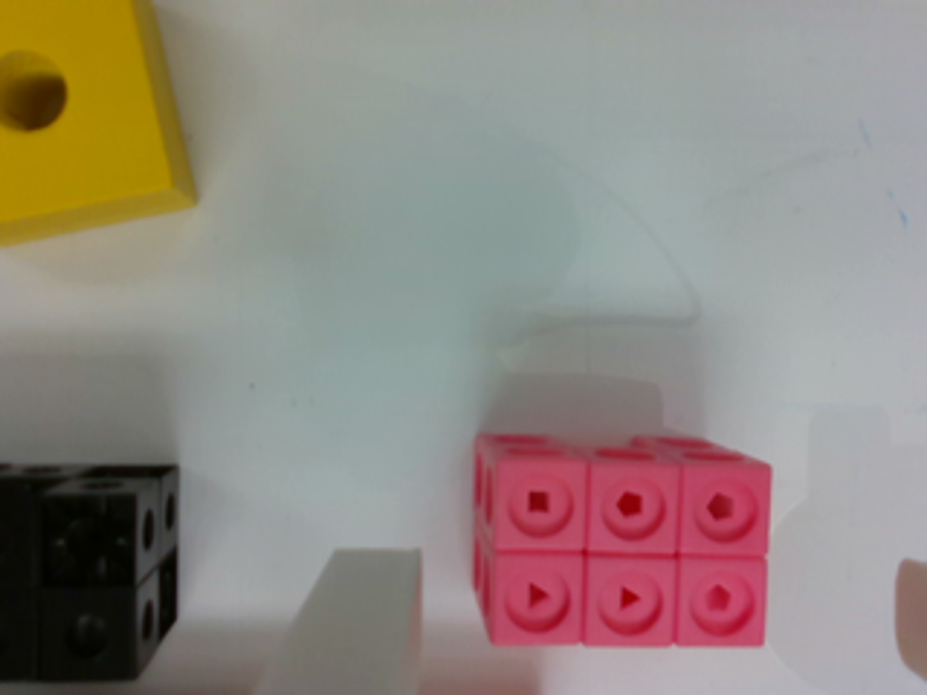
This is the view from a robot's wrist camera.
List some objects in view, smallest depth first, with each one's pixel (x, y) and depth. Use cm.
black cube block: [18, 606]; 17.8 cm
black cube block: [97, 531]; 18.0 cm
black cube block: [85, 632]; 18.2 cm
black cube block: [21, 487]; 18.3 cm
yellow block with hole: [91, 134]; 18.4 cm
pink cube block: [525, 597]; 18.5 cm
pink cube block: [528, 490]; 18.6 cm
pink cube block: [632, 493]; 18.8 cm
pink cube block: [630, 600]; 18.9 cm
pink cube block: [725, 496]; 19.0 cm
pink cube block: [719, 600]; 19.1 cm
pink cube block: [482, 577]; 20.1 cm
black cube block: [166, 476]; 20.4 cm
black cube block: [169, 589]; 20.7 cm
pink cube block: [667, 444]; 21.3 cm

